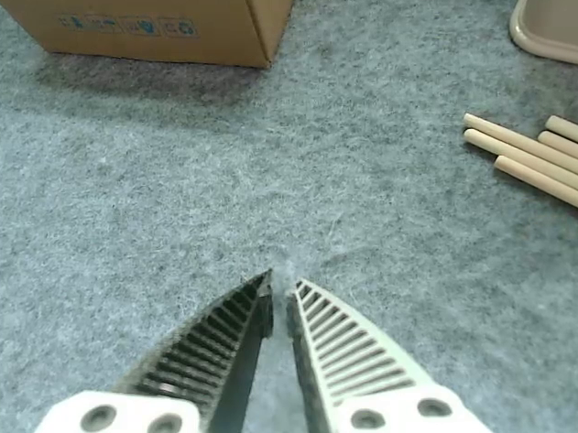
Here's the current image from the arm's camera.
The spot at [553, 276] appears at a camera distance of 15 cm.
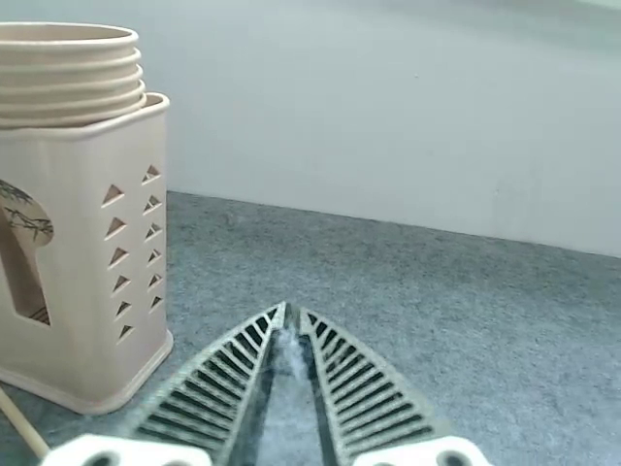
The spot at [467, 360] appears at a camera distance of 31 cm.
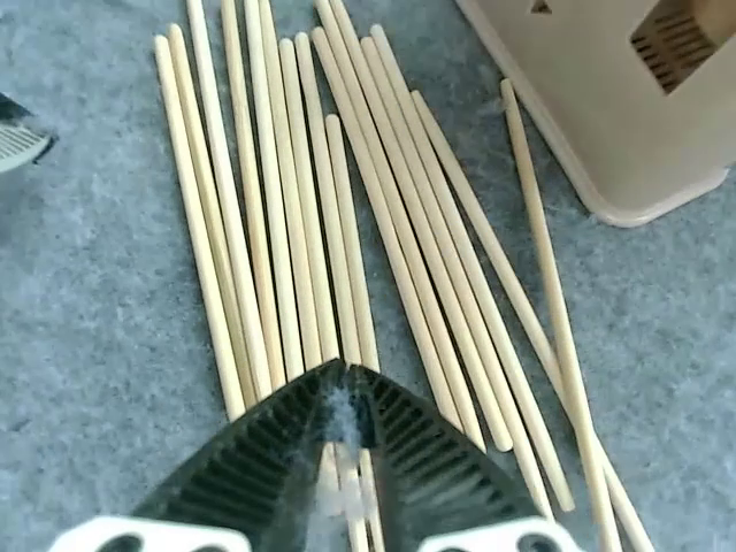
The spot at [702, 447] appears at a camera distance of 18 cm.
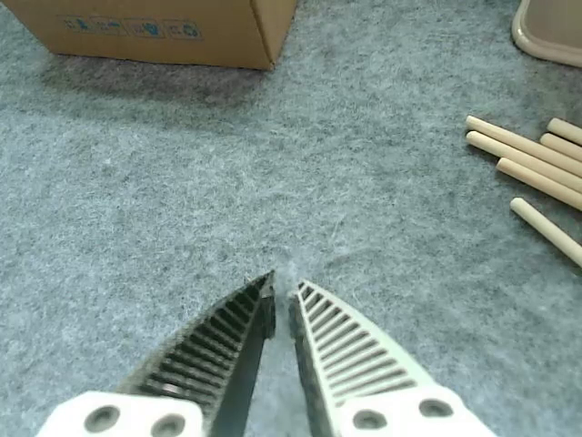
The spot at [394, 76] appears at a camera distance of 20 cm.
